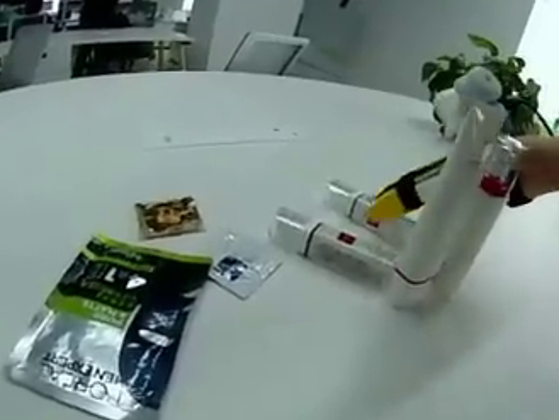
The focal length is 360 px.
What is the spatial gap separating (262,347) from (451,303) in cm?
20.0

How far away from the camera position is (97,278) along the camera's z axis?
0.855 ft

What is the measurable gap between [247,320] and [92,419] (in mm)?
135

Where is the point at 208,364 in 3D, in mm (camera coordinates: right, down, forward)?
(-50, 100, 219)

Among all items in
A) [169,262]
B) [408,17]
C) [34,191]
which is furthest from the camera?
[408,17]

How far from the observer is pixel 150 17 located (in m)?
3.503

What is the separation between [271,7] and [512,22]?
6.164ft

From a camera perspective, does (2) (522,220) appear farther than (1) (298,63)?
No

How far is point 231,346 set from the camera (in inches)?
9.28

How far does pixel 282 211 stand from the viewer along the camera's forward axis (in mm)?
348

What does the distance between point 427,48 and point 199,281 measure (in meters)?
2.915

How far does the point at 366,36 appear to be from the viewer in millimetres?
2973

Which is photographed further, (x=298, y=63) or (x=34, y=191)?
(x=298, y=63)

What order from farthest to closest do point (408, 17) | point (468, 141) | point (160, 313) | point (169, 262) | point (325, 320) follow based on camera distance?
point (408, 17) > point (169, 262) > point (325, 320) > point (160, 313) > point (468, 141)

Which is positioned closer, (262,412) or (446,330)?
(262,412)

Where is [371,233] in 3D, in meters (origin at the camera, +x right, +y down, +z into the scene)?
(0.105, 0.026, 0.402)

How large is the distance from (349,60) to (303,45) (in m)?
1.977

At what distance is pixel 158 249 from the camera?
311mm

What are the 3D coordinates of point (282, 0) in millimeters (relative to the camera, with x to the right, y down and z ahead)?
(-29, -1803, 2702)

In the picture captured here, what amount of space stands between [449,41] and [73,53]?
8.724 ft

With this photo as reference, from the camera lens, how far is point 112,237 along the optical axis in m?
0.315

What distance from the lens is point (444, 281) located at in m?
0.310

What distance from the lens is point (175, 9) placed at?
471.7 centimetres
